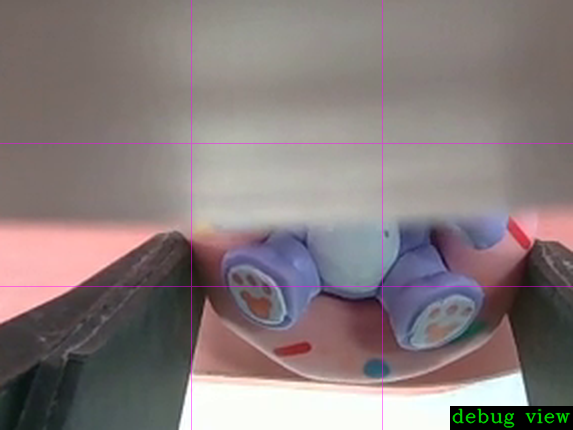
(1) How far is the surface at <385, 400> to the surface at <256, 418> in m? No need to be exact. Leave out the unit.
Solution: 0.06
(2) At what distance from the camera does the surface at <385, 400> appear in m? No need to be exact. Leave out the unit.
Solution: 0.34
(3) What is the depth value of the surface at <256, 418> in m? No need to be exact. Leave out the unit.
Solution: 0.35
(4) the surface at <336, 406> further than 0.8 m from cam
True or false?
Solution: False.
